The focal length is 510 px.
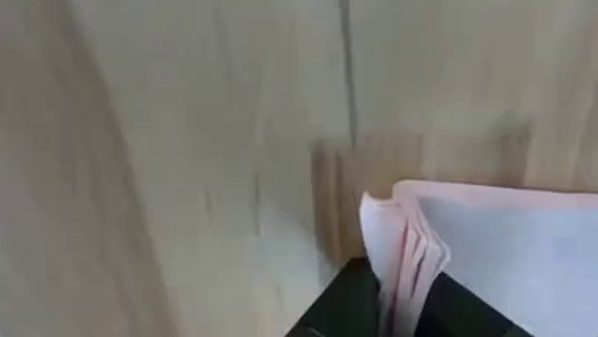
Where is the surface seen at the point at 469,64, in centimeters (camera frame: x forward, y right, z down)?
(8.5, 2.9, -1.8)

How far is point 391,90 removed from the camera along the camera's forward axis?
86 millimetres

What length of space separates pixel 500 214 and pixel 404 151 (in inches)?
0.97

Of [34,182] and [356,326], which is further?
[34,182]

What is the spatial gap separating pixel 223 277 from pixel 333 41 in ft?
0.17

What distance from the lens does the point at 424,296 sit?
0.273 ft

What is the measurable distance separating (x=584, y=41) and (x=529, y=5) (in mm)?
13

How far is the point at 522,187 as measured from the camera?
0.320 feet

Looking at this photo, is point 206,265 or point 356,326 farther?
point 206,265

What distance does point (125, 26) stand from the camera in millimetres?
80

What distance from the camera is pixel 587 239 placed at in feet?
0.33

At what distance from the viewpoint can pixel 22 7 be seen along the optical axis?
7.8 cm

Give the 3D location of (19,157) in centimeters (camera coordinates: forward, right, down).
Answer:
(8.9, -4.5, -0.2)

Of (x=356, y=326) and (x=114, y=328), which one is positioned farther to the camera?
(x=114, y=328)

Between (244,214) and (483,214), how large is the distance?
0.05 m

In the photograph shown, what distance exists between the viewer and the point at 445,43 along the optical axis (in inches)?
3.25

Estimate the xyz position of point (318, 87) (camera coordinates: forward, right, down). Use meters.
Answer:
(0.086, 0.003, -0.013)

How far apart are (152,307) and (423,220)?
0.190ft

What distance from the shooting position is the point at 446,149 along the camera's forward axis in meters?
0.09

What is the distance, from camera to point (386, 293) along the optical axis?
9.3 cm
